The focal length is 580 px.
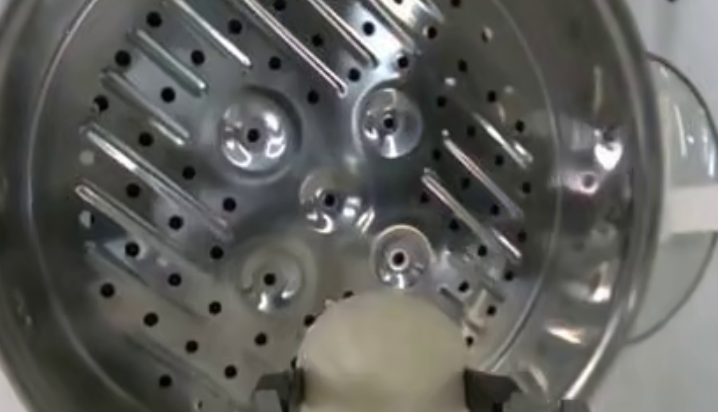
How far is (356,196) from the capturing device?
0.31 m

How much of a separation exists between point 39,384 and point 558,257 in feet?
0.90

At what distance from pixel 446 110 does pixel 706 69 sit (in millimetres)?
417

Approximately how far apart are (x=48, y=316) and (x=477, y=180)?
0.23 metres

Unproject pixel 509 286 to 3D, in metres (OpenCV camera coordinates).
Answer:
(0.091, 0.049, 0.348)

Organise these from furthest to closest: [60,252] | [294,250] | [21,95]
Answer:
[294,250] → [60,252] → [21,95]

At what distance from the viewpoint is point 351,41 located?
302 mm

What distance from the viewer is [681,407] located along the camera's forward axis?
0.62 metres

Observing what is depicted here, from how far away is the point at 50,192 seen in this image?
0.850 feet

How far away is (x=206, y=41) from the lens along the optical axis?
28.0 centimetres

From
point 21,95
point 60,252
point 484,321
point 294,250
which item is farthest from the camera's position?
point 484,321

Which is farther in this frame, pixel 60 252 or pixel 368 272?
pixel 368 272

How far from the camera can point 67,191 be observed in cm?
26.3

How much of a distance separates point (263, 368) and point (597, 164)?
0.21 metres

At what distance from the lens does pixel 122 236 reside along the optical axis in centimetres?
27.5

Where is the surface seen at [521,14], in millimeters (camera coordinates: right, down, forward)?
(88, -103, 320)

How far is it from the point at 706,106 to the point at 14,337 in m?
0.64

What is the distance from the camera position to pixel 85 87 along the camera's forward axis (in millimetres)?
263

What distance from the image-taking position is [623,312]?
0.951 ft

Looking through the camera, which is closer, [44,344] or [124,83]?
[44,344]

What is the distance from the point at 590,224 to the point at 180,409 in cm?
24.0

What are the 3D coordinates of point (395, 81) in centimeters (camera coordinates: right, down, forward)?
(1.9, -6.5, 31.1)

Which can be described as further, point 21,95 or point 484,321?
point 484,321
